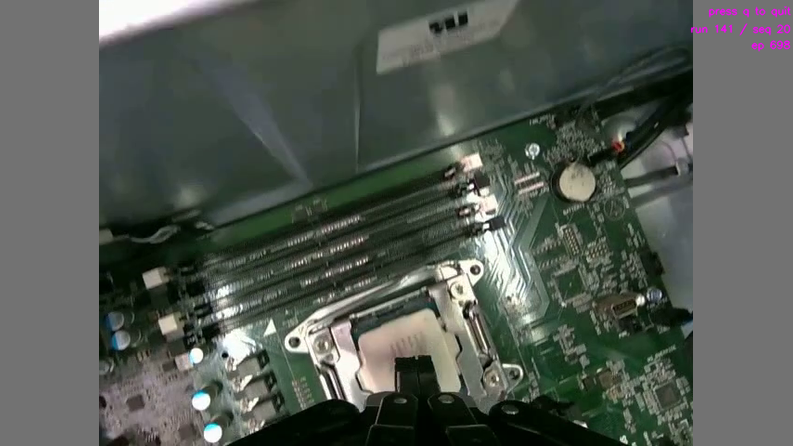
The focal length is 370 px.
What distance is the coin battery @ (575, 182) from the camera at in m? Around 0.188 meters.
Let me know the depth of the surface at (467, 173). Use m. Around 0.172 meters.
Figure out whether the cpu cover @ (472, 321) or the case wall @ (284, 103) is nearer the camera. The case wall.
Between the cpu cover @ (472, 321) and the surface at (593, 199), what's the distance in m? Around 0.093 meters.
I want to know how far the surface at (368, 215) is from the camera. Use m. Around 0.180 meters.
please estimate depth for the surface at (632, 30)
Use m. Around 0.120 meters.
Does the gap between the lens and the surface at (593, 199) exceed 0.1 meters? Yes.
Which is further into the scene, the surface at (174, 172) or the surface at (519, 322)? The surface at (519, 322).
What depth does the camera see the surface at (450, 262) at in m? Around 0.182 meters.
